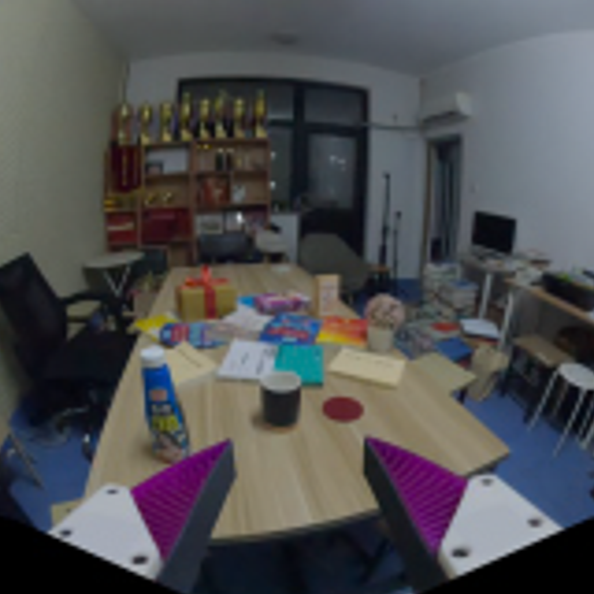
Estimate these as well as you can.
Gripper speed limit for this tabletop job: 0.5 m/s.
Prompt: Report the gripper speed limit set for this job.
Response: 0.5 m/s

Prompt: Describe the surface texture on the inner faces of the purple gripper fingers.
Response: parallel ridges

Prompt: Is the distance from the camera to pixel 387,206 smaller than the distance from the camera to the shelf near 198,172? Yes or no?
Response: No.

Prompt: From the camera, how far is pixel 425,161?
Response: About 3.95 m.

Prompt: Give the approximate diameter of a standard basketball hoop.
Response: about 46 cm (18 inches)

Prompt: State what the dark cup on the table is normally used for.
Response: holding drinks

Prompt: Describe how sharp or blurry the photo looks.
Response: blurry, low resolution

